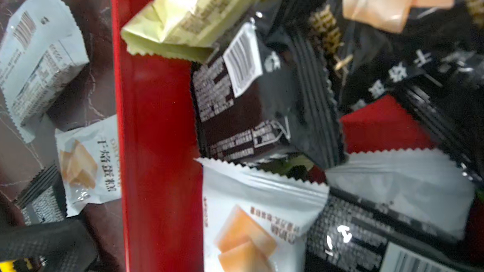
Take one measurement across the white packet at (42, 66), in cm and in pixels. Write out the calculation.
Real size ≈ 5.1 cm
Edge pixels: (3, 37), (67, 84)
Size in the image = √((67 - 3)² + (84 - 37)²) = 79 px
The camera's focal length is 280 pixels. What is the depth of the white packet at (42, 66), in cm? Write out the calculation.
Distance from the camera = focal length × real size / size in the image = 280 × 5.1 / 79 = 18.1 cm
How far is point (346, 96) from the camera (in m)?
0.092
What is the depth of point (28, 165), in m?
0.215
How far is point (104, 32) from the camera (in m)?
0.170
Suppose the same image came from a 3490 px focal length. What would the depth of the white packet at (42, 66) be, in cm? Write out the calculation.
Distance from the camera = focal length × real size / size in the image = 3490 × 5.1 / 79 = 225.3 cm
